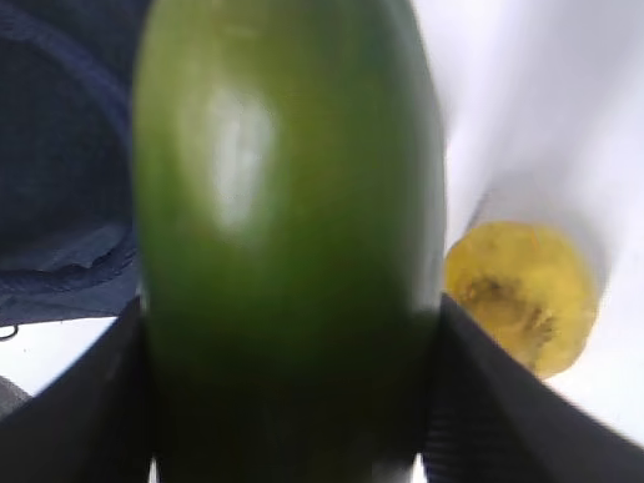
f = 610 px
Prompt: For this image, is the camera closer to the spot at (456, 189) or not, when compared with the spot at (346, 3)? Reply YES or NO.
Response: NO

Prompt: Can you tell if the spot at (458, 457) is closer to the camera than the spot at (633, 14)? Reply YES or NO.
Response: YES

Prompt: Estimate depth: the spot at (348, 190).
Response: Close to 7.8 centimeters.

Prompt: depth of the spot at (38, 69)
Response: The spot at (38, 69) sits about 21.7 centimeters away.

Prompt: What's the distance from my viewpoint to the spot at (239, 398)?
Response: Roughly 8.9 centimeters from the viewpoint.

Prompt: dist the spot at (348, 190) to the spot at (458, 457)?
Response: It's about 4.4 centimeters.

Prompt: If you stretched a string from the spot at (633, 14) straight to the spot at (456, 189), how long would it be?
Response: About 11.3 centimeters.

